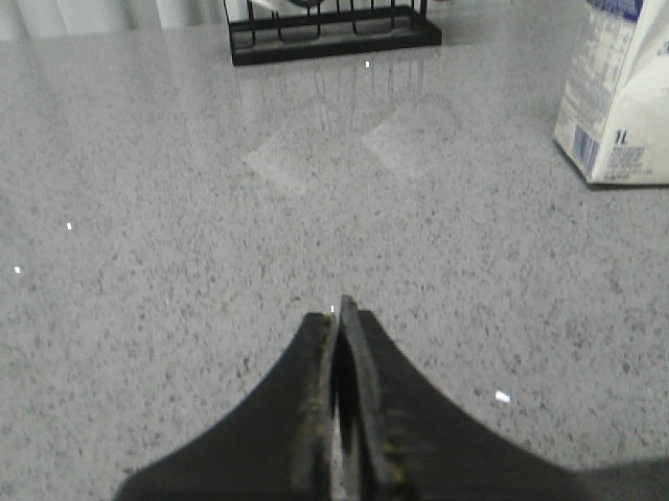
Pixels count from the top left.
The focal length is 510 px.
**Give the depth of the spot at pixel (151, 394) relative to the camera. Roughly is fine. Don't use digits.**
twenty-one centimetres

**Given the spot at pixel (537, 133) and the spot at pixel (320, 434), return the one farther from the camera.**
the spot at pixel (537, 133)

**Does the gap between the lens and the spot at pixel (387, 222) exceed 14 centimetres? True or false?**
true

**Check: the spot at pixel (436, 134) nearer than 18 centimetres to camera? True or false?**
false

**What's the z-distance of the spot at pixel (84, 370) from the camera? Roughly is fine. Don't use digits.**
twenty-two centimetres

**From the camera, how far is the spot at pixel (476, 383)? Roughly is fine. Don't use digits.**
twenty centimetres

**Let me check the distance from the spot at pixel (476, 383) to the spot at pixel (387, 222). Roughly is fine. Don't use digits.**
eleven centimetres

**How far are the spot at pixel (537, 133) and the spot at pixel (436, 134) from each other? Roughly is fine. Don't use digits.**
seven centimetres

